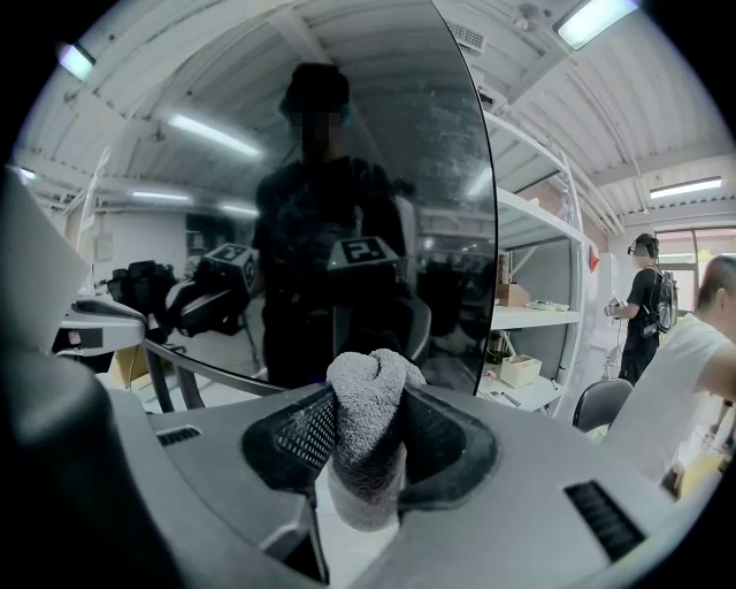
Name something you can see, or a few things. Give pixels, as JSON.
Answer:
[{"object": "grey cloth", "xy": [369, 448]}, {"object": "TV screen", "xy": [378, 173]}]

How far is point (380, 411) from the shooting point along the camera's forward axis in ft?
0.293

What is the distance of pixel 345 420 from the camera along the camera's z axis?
8.8cm
